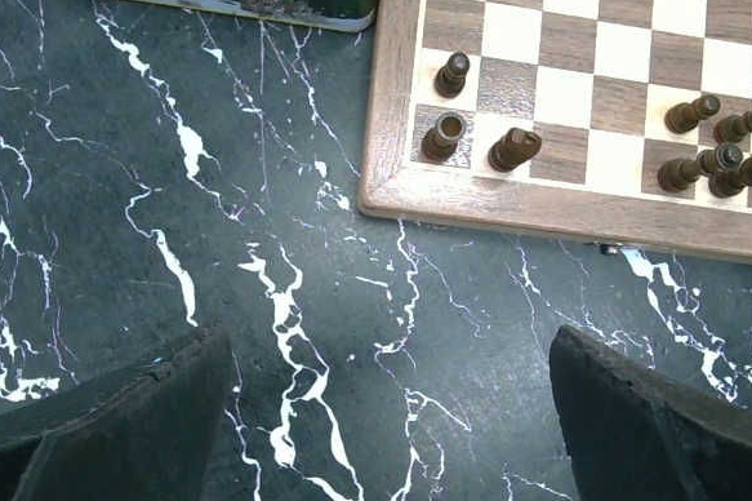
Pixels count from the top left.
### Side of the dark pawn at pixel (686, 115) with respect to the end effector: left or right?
right

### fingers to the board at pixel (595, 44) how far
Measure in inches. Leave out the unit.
8.9

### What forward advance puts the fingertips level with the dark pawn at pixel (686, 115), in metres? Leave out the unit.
0.160

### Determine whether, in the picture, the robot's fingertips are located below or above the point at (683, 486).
above

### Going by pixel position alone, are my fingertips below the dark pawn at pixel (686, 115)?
yes

